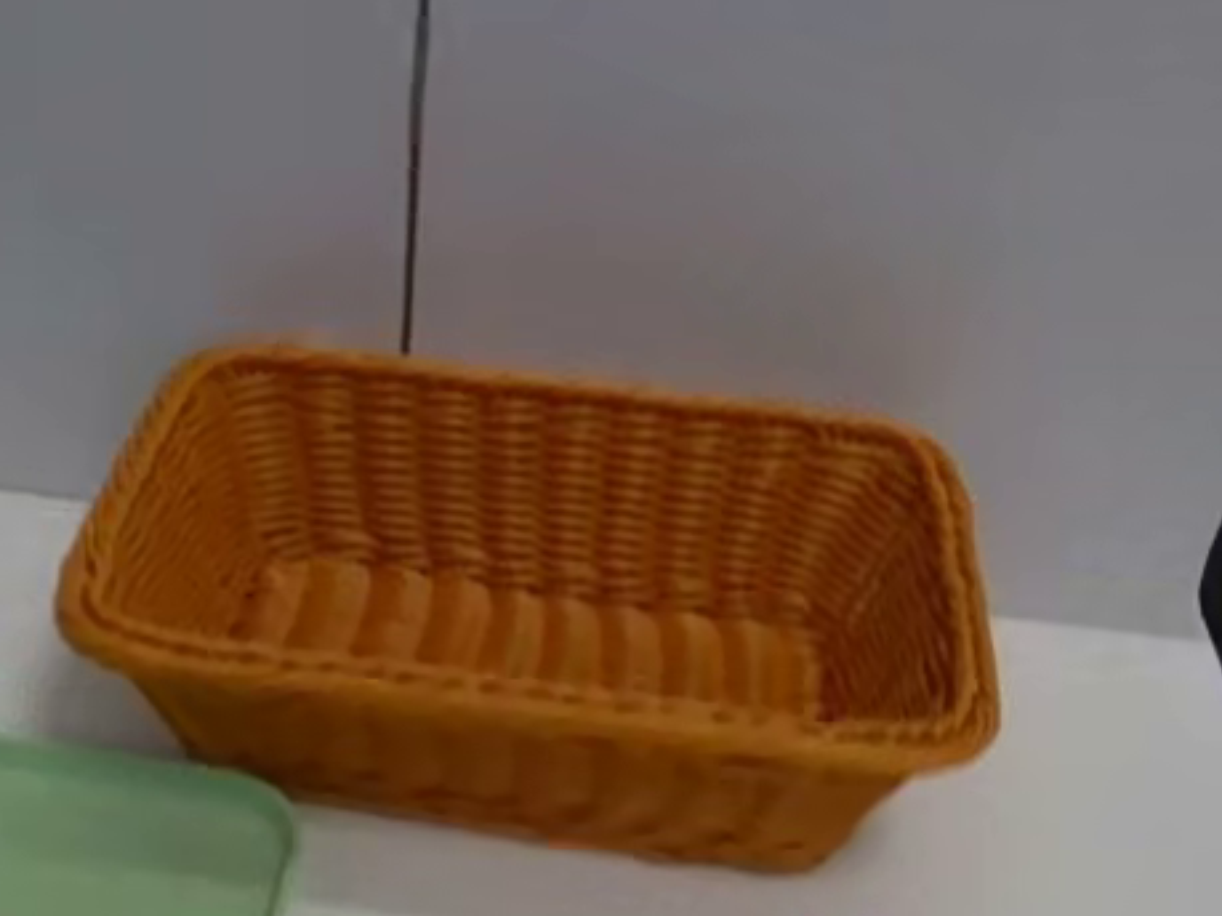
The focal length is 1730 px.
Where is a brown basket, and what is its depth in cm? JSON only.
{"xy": [560, 611], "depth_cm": 67.7}
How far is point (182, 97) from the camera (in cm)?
61.5
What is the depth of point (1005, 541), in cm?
68.0
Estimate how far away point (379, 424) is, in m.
0.669
